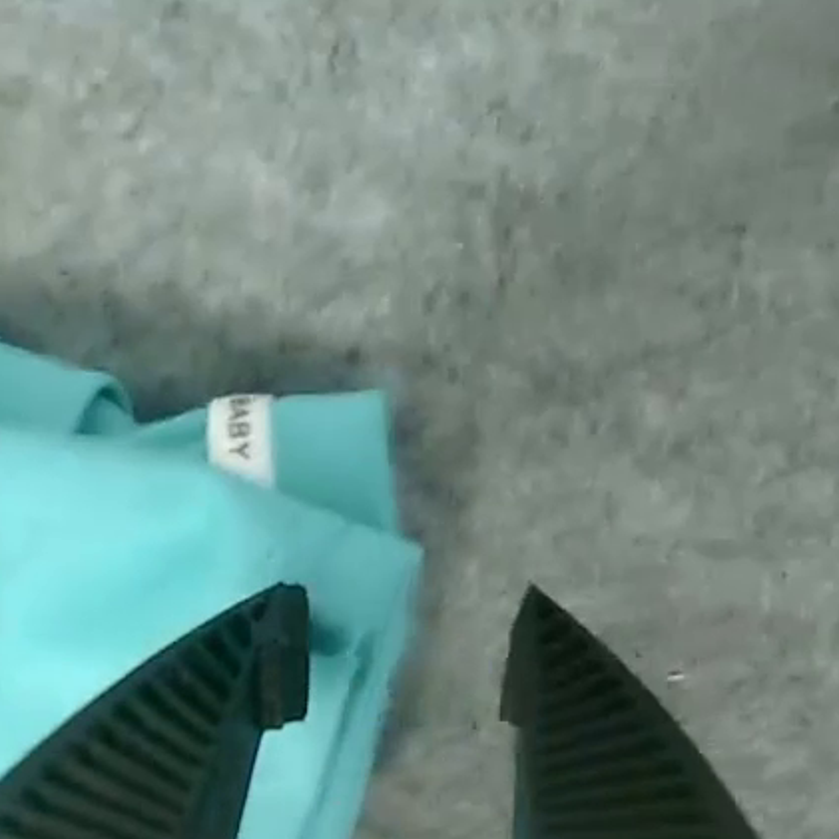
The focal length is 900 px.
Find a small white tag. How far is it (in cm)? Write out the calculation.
Pixel: (234, 433)
Edge pixels: (237, 395), (242, 474)
Size in pixels = √((242 − 237)² + (474 − 395)²) = 79 px
Actual size ≈ 1.3 cm
Depth = focal length × actual size / size in pixels = 900 × 1.3 / 79 = 14.8 cm
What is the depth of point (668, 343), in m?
0.16
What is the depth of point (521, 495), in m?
0.17
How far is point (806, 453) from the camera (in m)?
0.17
